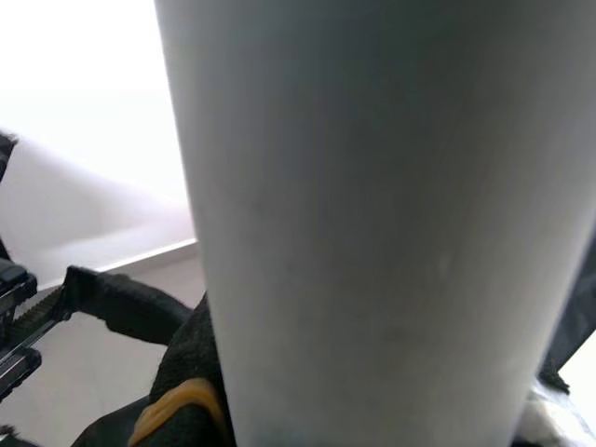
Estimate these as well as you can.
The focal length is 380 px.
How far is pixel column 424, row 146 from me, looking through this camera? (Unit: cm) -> The camera sees pixel column 424, row 146 at a depth of 4.2cm.
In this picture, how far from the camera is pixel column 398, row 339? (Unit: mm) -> Seen from the camera, pixel column 398, row 339 lies at a depth of 51mm.
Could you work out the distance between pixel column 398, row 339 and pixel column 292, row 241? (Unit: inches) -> In the real scene, pixel column 398, row 339 and pixel column 292, row 241 are separated by 0.8in, point to point.
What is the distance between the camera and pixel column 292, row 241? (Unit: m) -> The distance between the lens and pixel column 292, row 241 is 0.050m.
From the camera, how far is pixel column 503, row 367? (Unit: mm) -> In this image, the depth of pixel column 503, row 367 is roughly 57mm.
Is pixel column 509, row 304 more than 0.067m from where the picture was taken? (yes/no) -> No.
